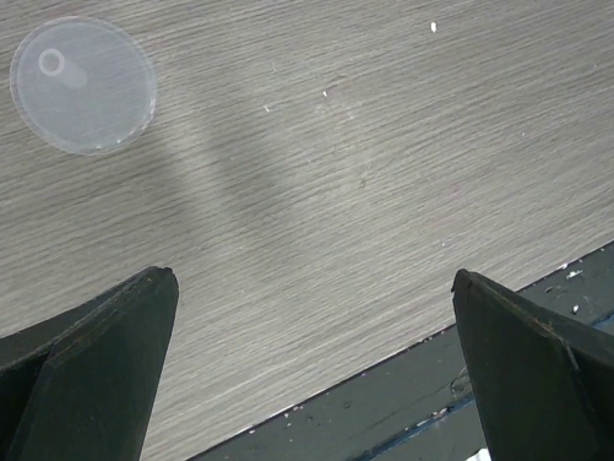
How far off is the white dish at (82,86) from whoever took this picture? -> 23.0 centimetres
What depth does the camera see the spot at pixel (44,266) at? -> 24.0 centimetres
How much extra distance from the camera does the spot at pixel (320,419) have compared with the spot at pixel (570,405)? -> 22.7 centimetres
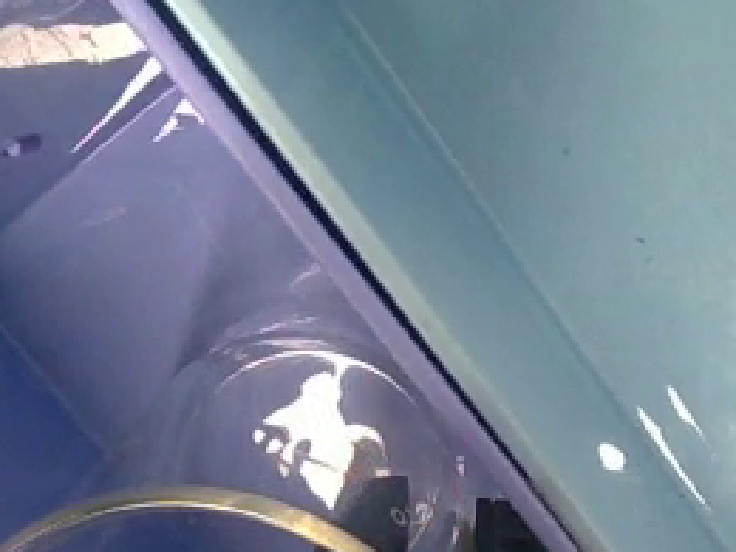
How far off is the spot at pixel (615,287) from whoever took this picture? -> 16.7 centimetres
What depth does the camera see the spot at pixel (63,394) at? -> 17.7 centimetres
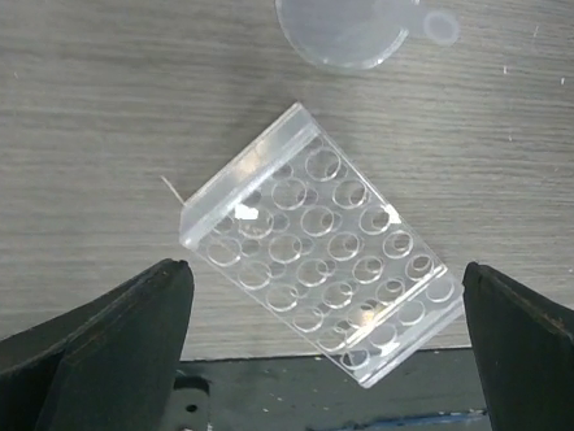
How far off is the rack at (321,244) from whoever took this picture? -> 25.5 centimetres
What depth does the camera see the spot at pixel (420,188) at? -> 26.2 centimetres
